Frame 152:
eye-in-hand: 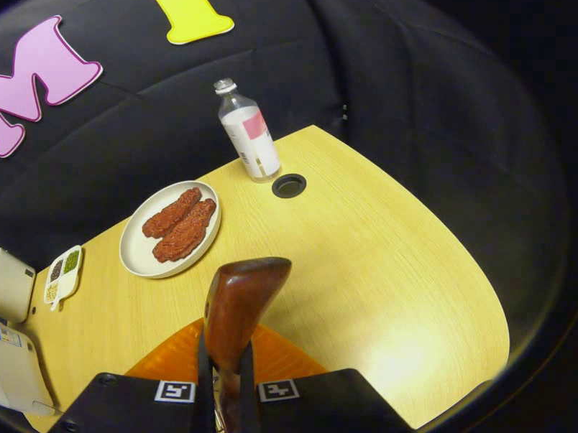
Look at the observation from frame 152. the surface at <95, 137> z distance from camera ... 36 centimetres.
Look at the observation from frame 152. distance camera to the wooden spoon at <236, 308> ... 8 centimetres.
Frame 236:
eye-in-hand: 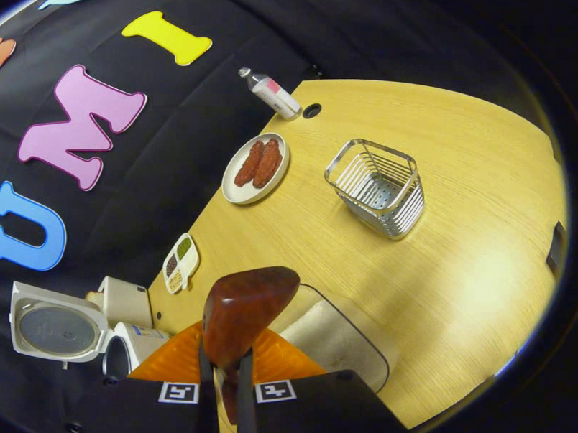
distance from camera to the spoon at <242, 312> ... 8 centimetres.
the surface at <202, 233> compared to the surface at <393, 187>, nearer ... The surface at <393, 187>.
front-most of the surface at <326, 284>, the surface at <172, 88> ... The surface at <326, 284>.
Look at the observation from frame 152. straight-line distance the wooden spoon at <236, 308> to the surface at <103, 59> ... 57 centimetres.
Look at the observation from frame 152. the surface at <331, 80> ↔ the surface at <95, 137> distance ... 69 centimetres.
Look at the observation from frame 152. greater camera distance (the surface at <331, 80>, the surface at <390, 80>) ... The surface at <331, 80>.
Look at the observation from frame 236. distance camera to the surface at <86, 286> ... 54 centimetres.
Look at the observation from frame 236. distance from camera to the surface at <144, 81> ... 47 centimetres.
